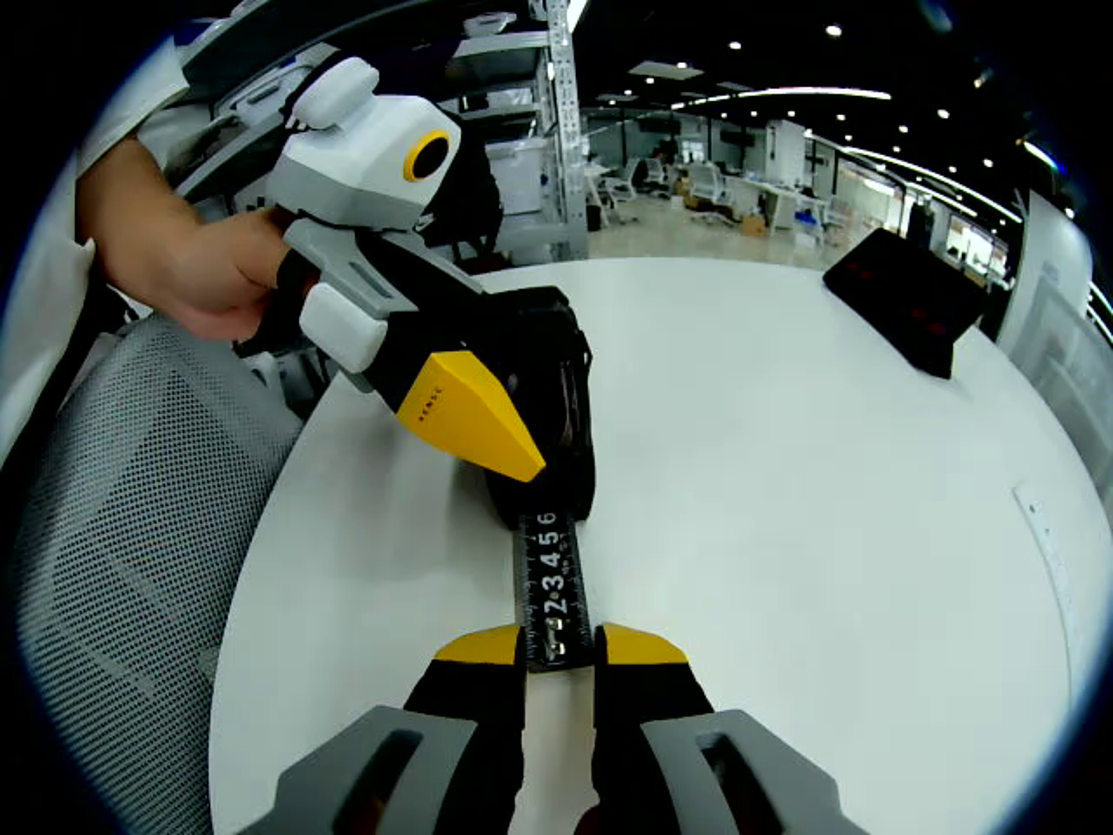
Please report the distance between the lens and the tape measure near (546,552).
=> 0.139 m
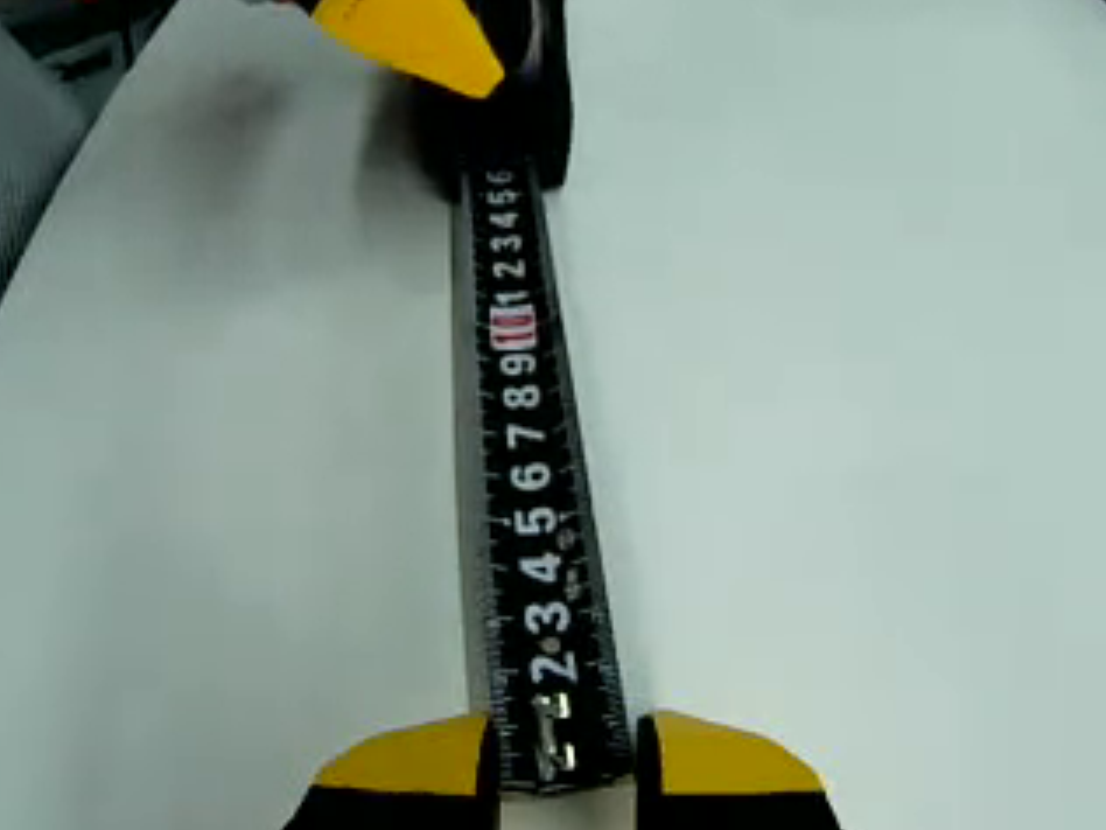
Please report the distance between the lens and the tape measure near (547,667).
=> 0.114 m
